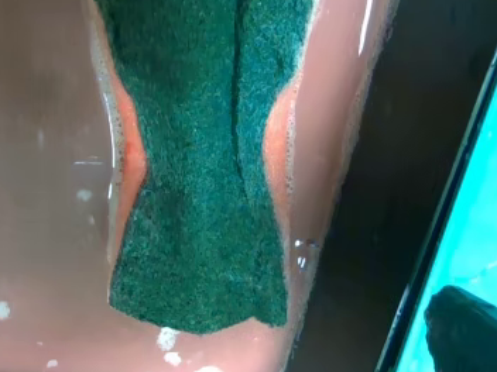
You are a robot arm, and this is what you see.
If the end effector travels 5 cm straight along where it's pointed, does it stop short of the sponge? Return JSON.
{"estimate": false}
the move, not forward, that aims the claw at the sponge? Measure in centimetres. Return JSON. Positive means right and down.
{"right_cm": 0.0, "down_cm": -5.4}
